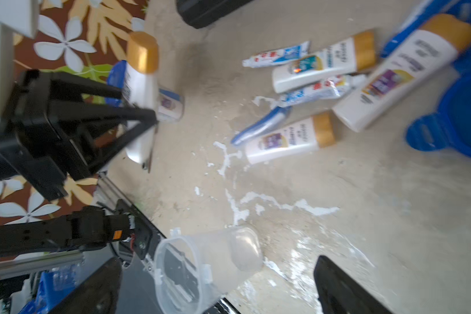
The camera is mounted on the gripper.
would 20 inches of forward travel leave the gripper short of the white bottle @ 306,135
Write 1 for yes and 0 for no. 0
Relative to the gripper, how far over to the left or right is the white bottle @ 306,135 in inches? Reply in plain English. The horizontal offset in the image from the tool tip to the white bottle @ 306,135 is 4.5 inches to the right.
